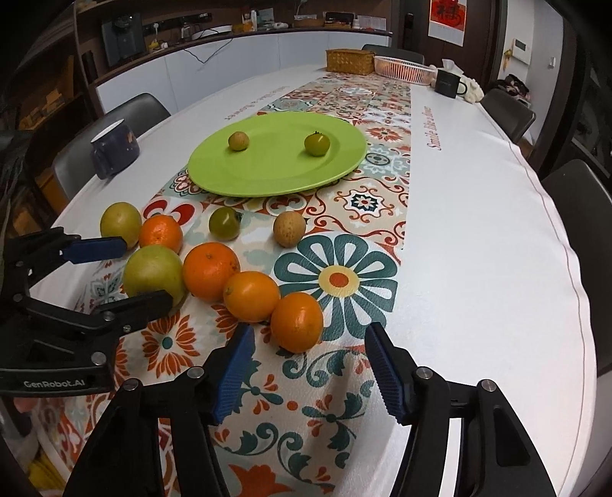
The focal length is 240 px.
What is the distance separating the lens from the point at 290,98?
43.4cm

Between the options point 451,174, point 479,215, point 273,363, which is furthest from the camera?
point 451,174

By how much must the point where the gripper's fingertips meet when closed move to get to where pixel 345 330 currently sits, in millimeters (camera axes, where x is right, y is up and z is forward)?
(22, -7, 18)

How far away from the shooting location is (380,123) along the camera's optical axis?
1.106 feet

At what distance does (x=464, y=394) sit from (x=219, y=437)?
0.437 ft

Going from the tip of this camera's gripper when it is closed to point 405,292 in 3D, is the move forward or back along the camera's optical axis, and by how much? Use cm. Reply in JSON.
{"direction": "forward", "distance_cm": 3.2}

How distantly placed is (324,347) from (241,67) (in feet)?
5.630

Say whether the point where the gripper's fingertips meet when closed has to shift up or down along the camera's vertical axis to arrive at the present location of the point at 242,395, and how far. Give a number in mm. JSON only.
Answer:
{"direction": "down", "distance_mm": 44}

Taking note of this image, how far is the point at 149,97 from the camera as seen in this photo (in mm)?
421

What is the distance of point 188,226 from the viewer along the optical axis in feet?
0.677

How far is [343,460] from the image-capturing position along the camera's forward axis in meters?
0.100

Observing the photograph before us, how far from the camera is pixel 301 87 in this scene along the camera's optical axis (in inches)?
19.64

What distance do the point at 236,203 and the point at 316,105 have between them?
31.9cm

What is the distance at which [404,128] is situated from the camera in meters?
0.331

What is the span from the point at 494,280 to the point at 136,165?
0.526 meters

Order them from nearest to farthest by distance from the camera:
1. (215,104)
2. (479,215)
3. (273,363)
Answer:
(273,363), (479,215), (215,104)

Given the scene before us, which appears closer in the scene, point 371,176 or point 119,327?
point 119,327

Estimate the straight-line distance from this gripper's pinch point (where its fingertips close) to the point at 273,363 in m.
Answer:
0.035

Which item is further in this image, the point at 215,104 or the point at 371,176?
the point at 215,104

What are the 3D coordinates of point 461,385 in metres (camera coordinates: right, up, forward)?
(0.059, -0.047, 0.068)

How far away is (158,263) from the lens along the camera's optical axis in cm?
13.0

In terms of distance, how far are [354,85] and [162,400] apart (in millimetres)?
738

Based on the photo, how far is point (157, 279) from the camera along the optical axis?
0.128m

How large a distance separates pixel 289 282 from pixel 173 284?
0.082 metres

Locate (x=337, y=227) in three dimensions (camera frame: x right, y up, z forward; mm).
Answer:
(24, 30, 198)

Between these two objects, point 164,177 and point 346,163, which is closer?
point 346,163

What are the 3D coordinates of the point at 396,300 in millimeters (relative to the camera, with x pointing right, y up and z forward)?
(61, -26, 158)
